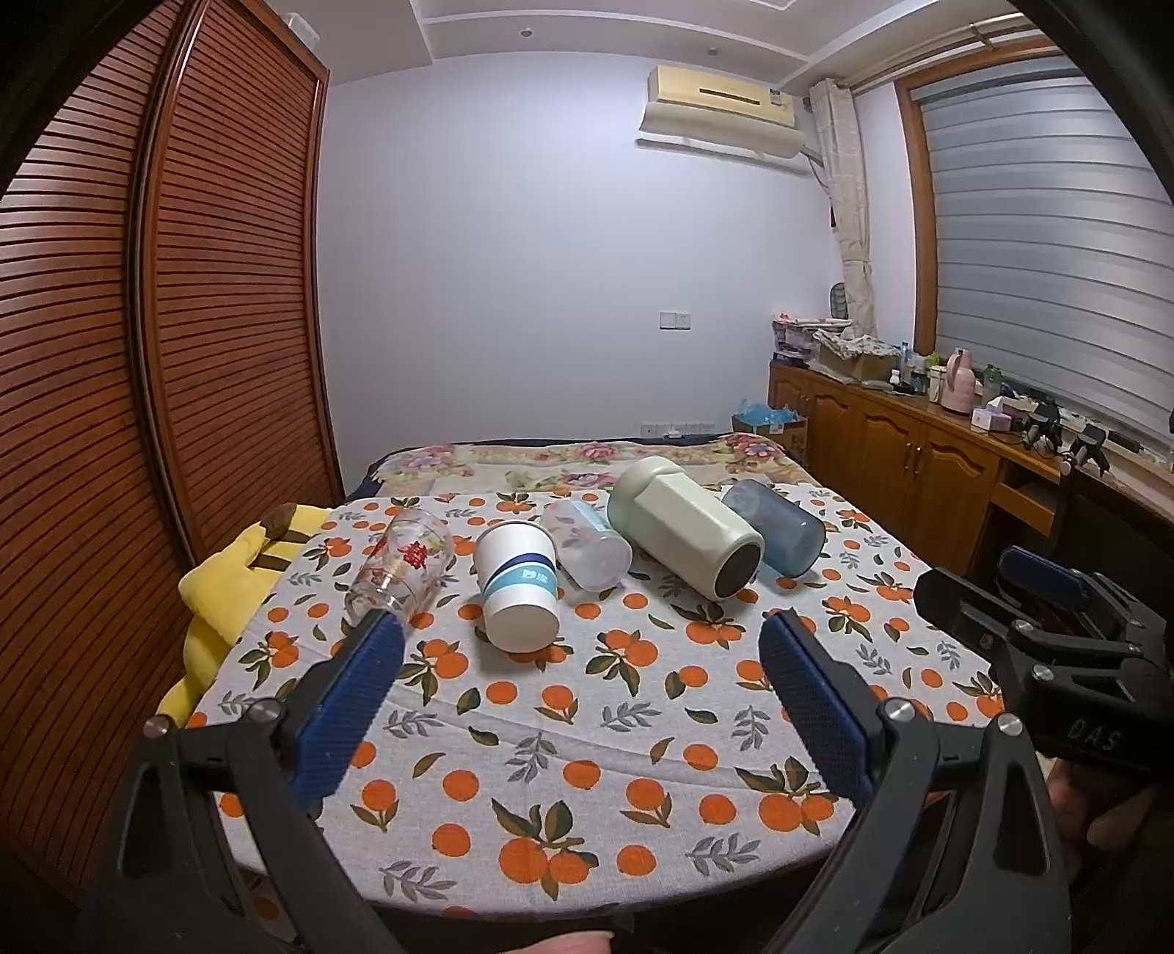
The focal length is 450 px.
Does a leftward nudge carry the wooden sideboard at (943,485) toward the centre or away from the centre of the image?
toward the centre
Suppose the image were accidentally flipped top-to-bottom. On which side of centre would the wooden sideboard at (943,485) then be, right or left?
right
